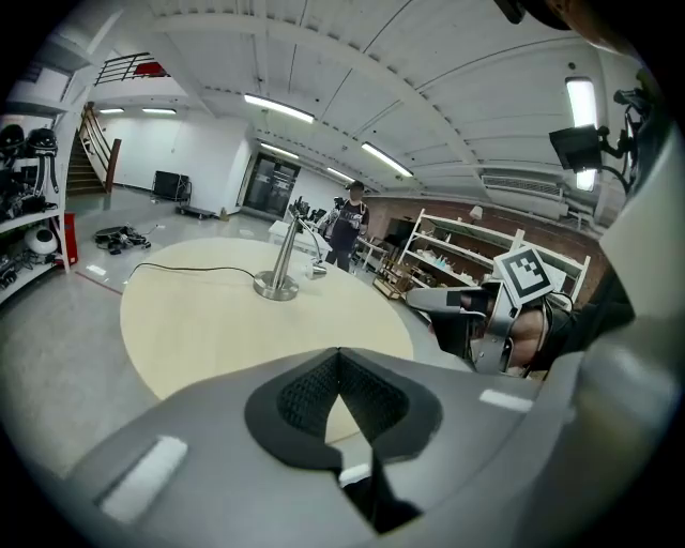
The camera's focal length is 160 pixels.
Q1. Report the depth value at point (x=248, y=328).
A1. 1.1 feet

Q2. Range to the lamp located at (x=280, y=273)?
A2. 1.6 feet

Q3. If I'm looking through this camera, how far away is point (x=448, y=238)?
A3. 8.8 feet

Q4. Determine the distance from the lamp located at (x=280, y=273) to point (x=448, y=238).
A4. 10.5 feet

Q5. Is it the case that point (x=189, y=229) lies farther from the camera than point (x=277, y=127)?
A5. no

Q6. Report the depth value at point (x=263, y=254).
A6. 2.6 feet

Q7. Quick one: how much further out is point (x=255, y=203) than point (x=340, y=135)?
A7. 6.5 feet

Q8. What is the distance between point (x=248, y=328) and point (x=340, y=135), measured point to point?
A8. 14.0 feet

